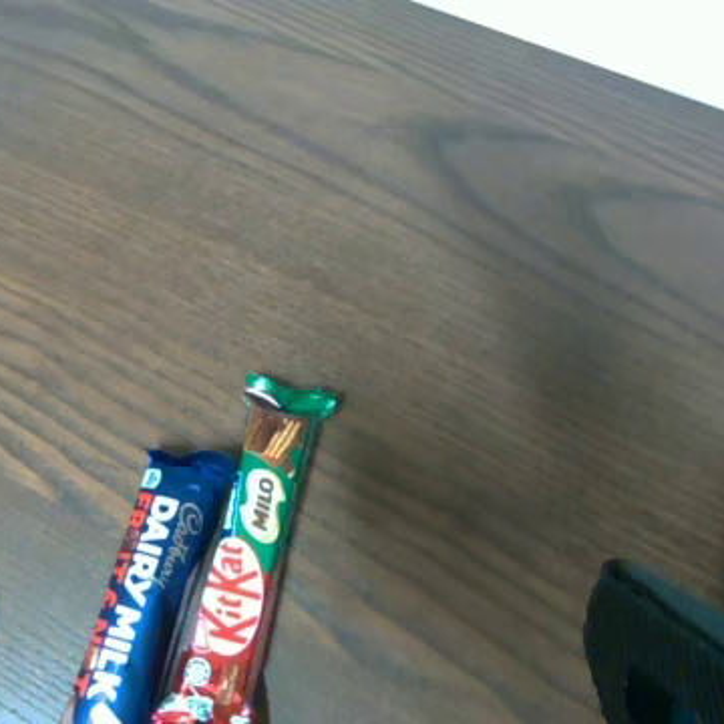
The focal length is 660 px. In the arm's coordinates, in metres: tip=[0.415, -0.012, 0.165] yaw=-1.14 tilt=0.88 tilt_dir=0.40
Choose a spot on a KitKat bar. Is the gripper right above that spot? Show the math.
KitKat bar: at (218, 664)
Going straight down, the gripper lands at: (260, 633)
Error right in the picture ≈ -0.015 m
Error up in the picture ≈ -0.011 m
Picture right, in the arm's axes = (cos(yaw), sin(yaw)) = (cos(-1.14), sin(-1.14)) = (0.418, -0.909)
Picture up, in the arm's axes = (-sin(yaw), cos(yaw)) = (0.909, 0.418)
Move = error right * picture right + error up * picture up = -0.015 * (0.418, -0.909) + (-0.011) * (0.909, 0.418) = (-0.016, 0.009) m
Goal = tip + move = (0.415, -0.012) + (-0.016, 0.009) = (0.399, -0.003) m
Length of the move = sqrt((-0.016)^2 + 0.009^2) = 0.018 m
Lined up (within 0.02 m)? 0.018 < 0.02, so yes
